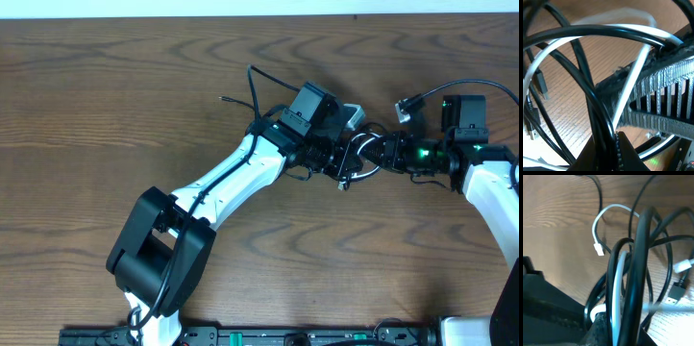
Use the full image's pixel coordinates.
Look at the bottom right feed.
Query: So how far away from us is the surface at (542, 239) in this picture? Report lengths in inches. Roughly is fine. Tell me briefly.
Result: That's 23 inches.
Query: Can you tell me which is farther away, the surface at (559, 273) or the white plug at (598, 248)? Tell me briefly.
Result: That would be the surface at (559, 273).
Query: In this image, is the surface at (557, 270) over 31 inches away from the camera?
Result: no
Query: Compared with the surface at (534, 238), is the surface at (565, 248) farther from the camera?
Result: no
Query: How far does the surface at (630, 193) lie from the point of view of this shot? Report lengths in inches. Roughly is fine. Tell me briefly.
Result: That's 10 inches.
